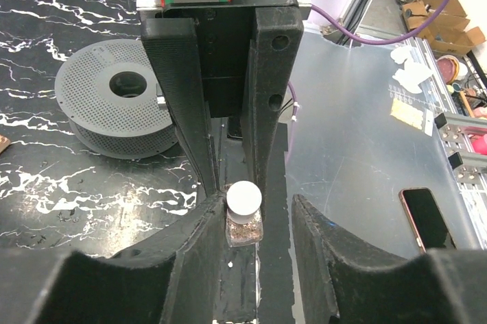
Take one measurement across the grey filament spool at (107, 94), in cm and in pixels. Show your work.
Actual span ≈ 19.7 cm
Opposite edges: (90, 45), (131, 159)
Span in the image = √((131 − 90)² + (159 − 45)²) = 121 px
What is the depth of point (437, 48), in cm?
229.6
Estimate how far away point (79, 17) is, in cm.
58.7
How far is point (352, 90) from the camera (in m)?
0.685
